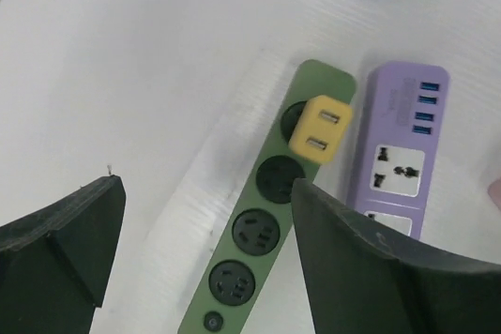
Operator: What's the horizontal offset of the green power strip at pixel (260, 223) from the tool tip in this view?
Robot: Close to 37 millimetres right.
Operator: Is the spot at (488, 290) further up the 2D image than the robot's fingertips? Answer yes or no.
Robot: No.
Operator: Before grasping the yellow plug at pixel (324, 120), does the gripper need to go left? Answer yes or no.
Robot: No.
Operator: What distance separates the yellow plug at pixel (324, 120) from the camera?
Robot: The depth is 226 millimetres.
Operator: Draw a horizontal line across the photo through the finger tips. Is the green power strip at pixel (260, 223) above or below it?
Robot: In the photo, the green power strip at pixel (260, 223) is below the finger tips.
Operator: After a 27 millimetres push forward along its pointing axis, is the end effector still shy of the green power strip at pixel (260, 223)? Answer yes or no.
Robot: Yes.
